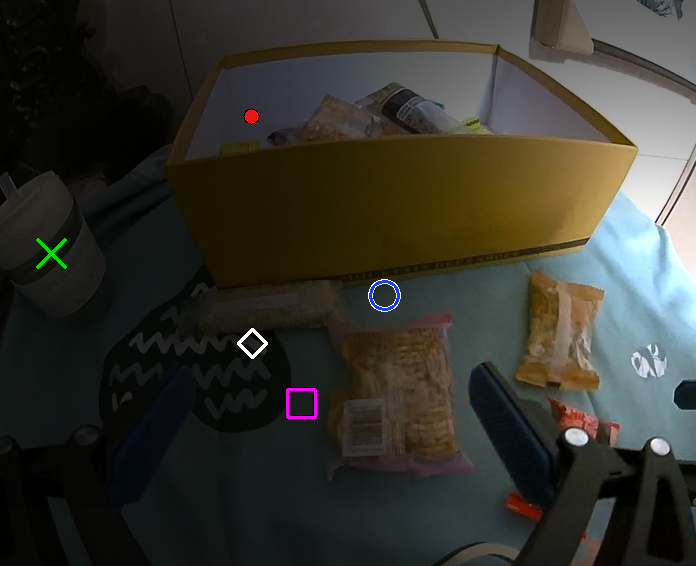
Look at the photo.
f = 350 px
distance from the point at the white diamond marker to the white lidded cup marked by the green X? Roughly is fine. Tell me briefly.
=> Somewhere around 16 cm.
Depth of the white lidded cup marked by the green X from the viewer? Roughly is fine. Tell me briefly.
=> Its depth is about 17 cm.
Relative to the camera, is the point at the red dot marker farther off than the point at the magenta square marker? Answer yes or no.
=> yes
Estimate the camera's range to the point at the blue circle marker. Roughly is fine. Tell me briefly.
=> I'd say 25 cm.
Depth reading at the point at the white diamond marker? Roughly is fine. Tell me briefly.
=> Roughly 22 cm.
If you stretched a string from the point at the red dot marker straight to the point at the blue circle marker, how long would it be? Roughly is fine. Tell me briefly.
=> Looks like 26 cm.
